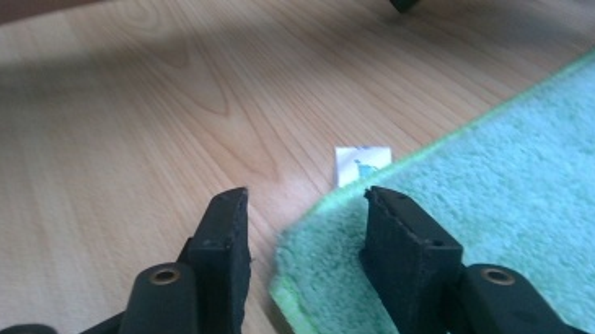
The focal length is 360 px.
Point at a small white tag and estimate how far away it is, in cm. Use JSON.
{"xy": [361, 160], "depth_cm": 13.3}
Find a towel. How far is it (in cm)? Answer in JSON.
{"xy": [517, 181], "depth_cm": 12.5}
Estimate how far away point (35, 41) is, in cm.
18.4
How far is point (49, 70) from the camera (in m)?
0.171
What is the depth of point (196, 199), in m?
0.127
